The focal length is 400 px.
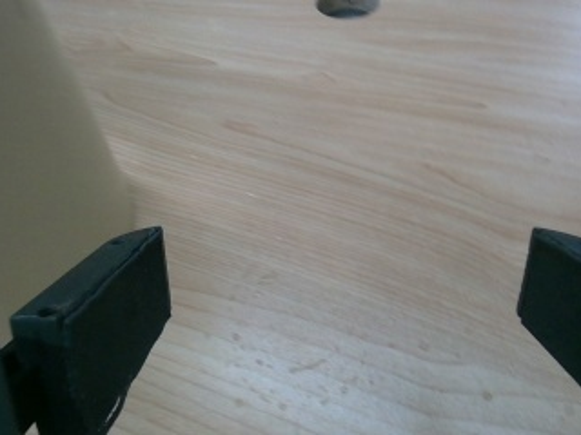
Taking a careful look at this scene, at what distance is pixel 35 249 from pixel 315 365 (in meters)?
0.110

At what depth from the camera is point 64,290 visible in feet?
0.217

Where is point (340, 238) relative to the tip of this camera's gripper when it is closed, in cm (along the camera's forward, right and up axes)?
(7.1, 0.9, -0.3)

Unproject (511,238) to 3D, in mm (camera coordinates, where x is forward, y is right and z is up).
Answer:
(174, 100, -9)

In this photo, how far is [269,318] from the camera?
0.163 m

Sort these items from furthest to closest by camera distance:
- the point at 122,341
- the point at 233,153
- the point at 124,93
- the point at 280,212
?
the point at 124,93, the point at 233,153, the point at 280,212, the point at 122,341

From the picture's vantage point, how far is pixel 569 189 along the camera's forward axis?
187 mm

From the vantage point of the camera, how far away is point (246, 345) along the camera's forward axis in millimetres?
158

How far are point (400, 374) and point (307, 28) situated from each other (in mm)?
248

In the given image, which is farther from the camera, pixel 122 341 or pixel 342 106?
pixel 342 106

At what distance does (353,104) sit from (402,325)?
0.138 metres

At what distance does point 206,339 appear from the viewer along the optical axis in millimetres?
161

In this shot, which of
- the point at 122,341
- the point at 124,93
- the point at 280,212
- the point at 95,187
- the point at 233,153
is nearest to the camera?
the point at 122,341

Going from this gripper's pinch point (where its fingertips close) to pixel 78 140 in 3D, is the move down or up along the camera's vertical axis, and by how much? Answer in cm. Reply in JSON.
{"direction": "up", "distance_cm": 3.7}

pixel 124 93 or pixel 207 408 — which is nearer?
pixel 207 408

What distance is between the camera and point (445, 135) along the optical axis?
0.706ft

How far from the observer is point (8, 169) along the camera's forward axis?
0.127m

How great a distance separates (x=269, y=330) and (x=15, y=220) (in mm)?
97

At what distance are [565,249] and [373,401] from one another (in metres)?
0.092

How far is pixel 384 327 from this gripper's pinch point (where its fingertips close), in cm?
6.3

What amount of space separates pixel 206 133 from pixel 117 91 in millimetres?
79

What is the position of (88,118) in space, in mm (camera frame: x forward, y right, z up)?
(165, -83, 41)

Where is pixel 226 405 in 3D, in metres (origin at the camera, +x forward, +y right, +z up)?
(0.146, -0.024, -0.069)

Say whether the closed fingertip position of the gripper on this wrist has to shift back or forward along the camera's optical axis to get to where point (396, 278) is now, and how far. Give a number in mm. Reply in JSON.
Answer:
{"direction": "forward", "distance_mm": 56}

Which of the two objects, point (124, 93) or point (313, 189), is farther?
point (124, 93)

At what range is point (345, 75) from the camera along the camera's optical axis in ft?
0.833

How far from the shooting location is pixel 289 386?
0.147 m
